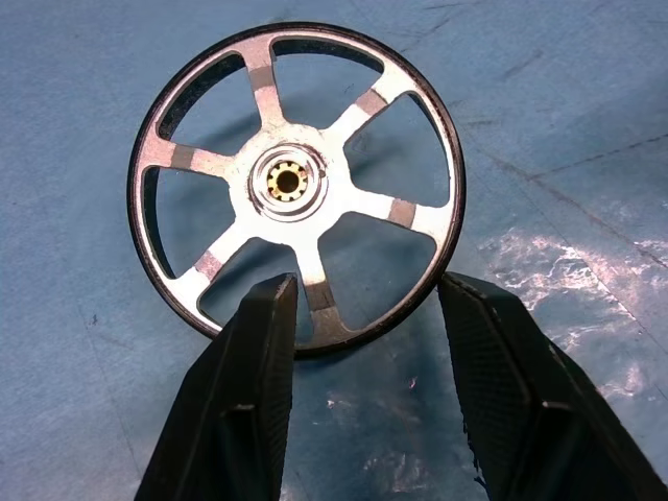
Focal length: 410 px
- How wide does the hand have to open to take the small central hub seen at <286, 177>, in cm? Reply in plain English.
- Around 1.0 centimeters across.
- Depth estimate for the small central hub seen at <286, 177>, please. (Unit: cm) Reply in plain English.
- 10.7 centimeters or so.
